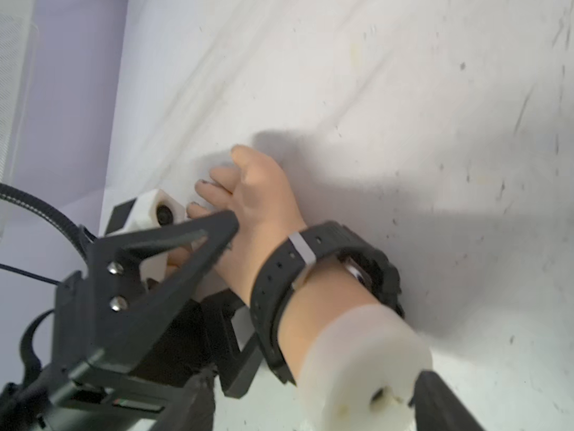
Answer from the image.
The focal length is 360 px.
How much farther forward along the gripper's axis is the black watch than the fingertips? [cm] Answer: 7.1
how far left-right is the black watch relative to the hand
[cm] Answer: right 0.7
